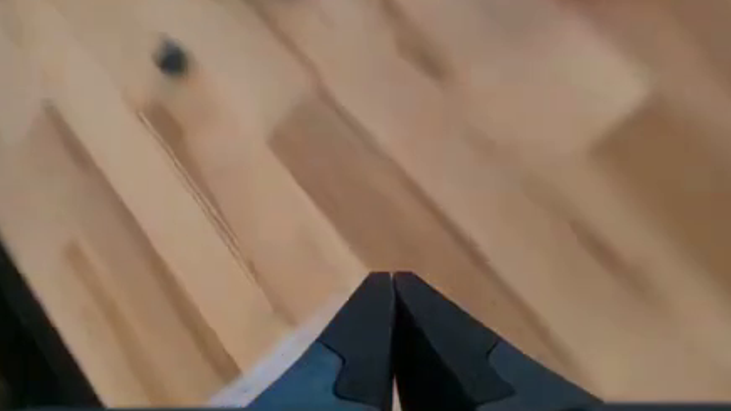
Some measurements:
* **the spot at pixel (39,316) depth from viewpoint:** 327 mm
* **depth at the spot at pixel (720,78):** 190 mm
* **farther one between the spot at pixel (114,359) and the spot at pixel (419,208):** the spot at pixel (114,359)
